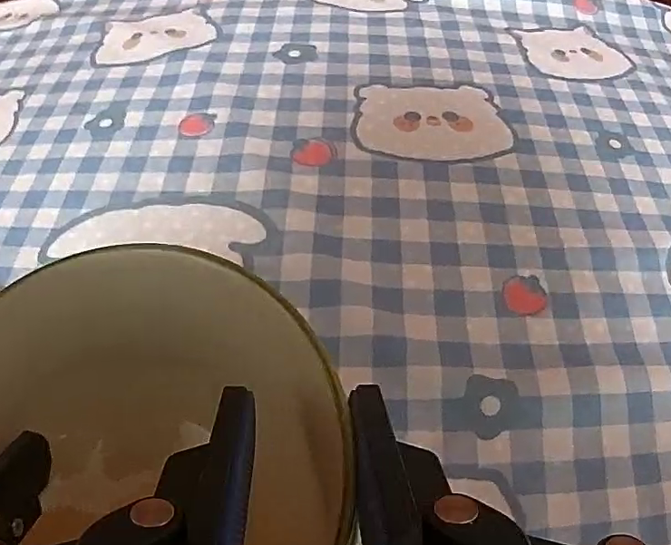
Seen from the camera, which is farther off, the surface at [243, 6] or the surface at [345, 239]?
surface at [243, 6]
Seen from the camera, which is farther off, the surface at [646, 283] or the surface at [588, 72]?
surface at [588, 72]
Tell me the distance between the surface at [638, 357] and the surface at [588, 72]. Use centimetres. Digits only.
24.3
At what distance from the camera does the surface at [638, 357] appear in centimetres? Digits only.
24.0
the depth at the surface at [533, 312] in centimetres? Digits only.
25.6
